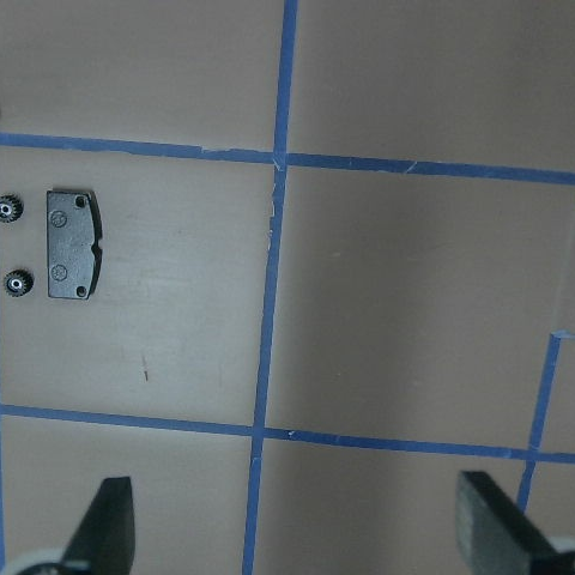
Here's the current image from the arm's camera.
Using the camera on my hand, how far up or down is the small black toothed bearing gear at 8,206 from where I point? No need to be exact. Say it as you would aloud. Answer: four inches up
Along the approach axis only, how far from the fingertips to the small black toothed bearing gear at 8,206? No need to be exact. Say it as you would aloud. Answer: twelve inches
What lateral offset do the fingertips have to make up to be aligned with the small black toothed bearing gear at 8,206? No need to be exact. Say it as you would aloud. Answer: eight inches to the left
